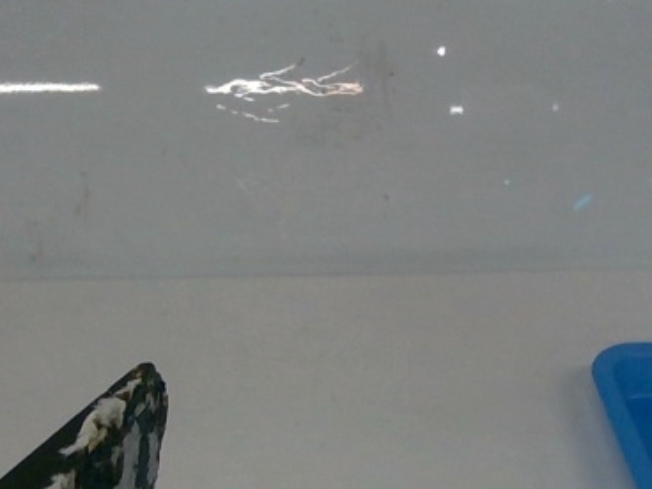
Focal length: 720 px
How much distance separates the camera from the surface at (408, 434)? 46.2 centimeters
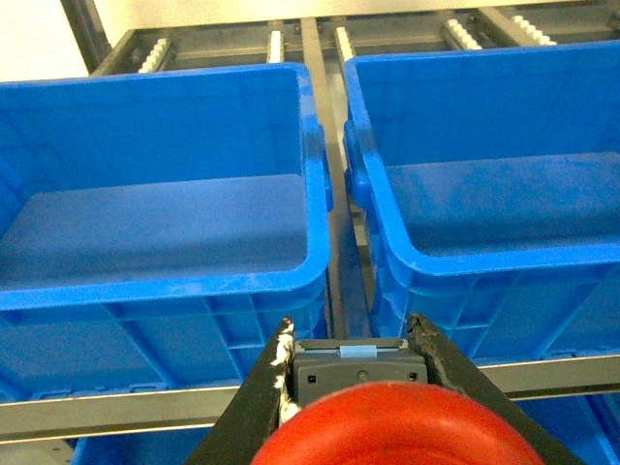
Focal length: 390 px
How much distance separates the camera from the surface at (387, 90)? 46.7 centimeters
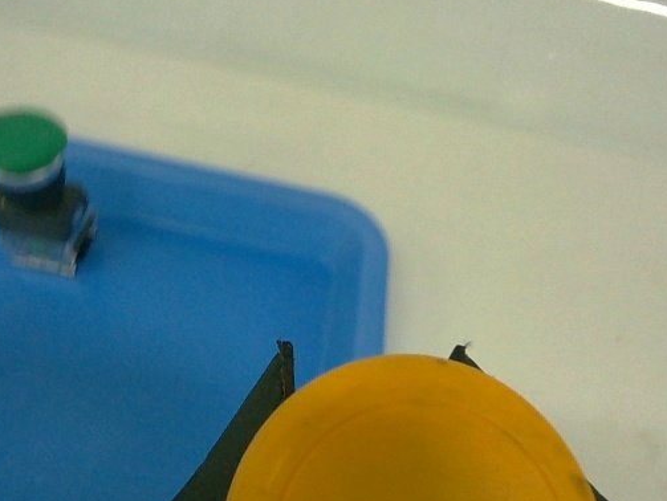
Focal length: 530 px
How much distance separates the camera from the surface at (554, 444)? 6.6 centimeters
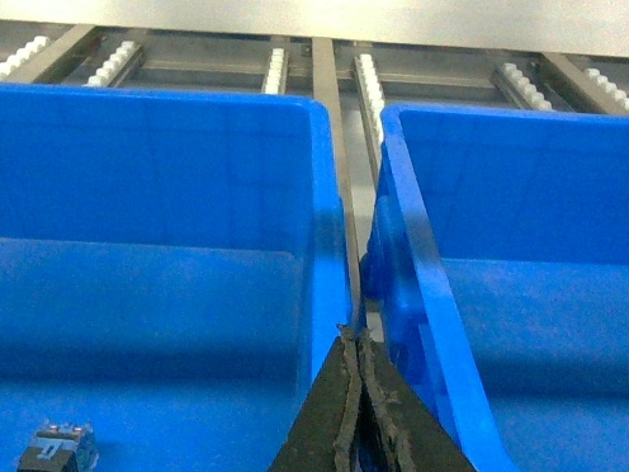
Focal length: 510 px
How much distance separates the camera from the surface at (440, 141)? 42.9 centimeters
